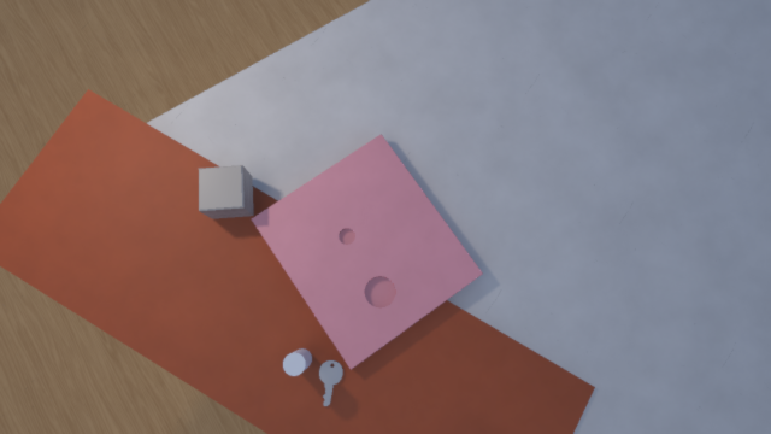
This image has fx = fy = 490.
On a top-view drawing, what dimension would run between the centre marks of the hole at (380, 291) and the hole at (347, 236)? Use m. 0.068 m.
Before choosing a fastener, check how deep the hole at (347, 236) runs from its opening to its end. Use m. 0.005 m.
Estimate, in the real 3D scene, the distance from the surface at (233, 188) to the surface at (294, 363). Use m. 0.182 m.
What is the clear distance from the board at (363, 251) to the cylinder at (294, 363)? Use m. 0.026 m.
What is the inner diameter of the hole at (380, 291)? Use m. 0.032 m.
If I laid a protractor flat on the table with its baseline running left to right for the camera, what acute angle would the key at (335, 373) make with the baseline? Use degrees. 80 deg.
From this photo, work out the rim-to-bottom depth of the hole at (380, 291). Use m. 0.007 m.
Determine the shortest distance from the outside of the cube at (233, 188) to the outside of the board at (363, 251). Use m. 0.005 m.
